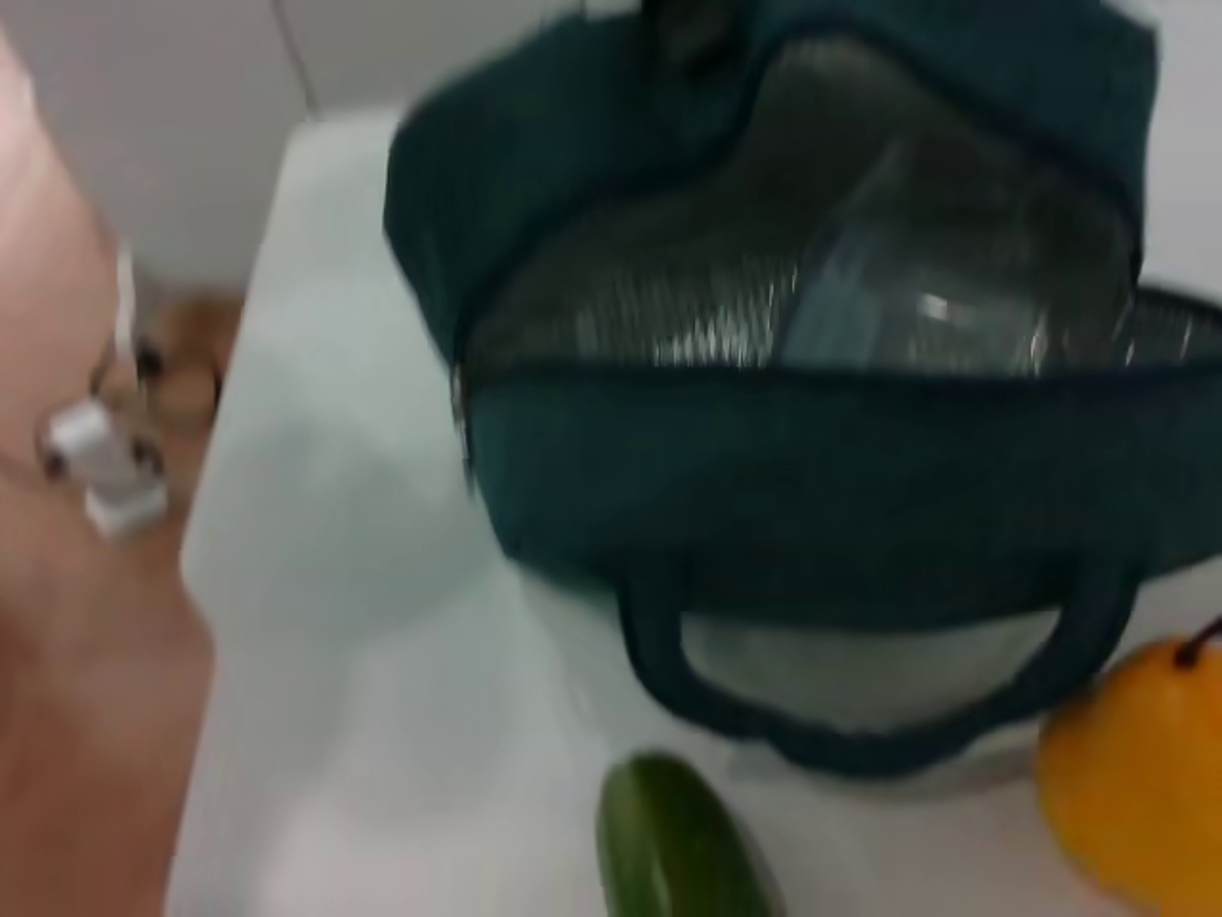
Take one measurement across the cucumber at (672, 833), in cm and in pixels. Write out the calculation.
Actual span ≈ 3.9 cm
Opposite edges: (596, 833), (739, 833)
Span in pixels = 739 − 596 = 143 px
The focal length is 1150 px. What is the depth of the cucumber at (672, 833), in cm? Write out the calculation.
Depth = focal length × actual span / span in pixels = 1150 × 3.9 / 143 = 31.4 cm
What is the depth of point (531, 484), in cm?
27.5
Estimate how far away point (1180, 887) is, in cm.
29.7
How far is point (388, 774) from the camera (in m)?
0.367
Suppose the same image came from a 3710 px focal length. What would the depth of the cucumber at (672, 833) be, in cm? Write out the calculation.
Depth = focal length × actual span / span in pixels = 3710 × 3.9 / 143 = 101.2 cm
